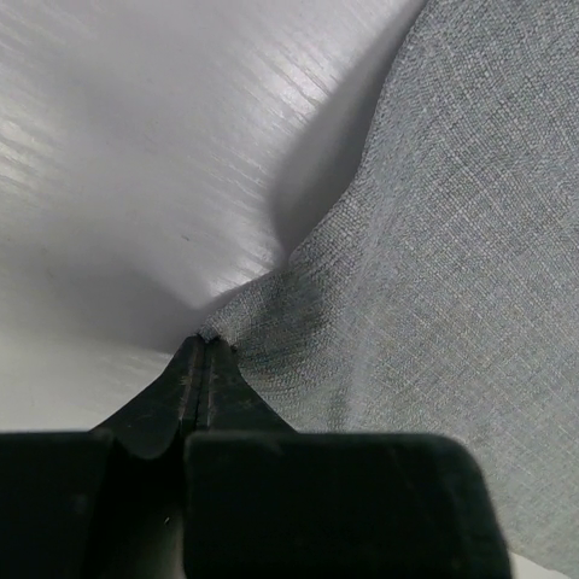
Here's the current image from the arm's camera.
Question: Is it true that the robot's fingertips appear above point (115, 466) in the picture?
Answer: yes

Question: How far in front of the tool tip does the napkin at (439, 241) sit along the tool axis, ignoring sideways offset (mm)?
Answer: 21

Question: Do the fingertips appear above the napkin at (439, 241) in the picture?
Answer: no

